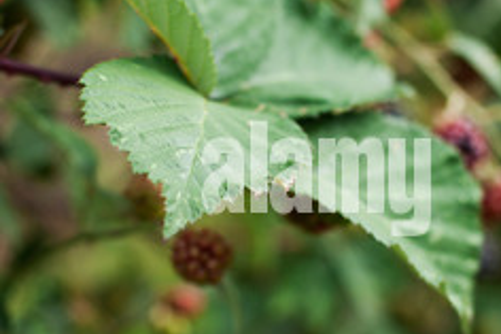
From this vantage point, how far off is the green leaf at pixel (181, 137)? It's roughly 0.354 meters from the lens.
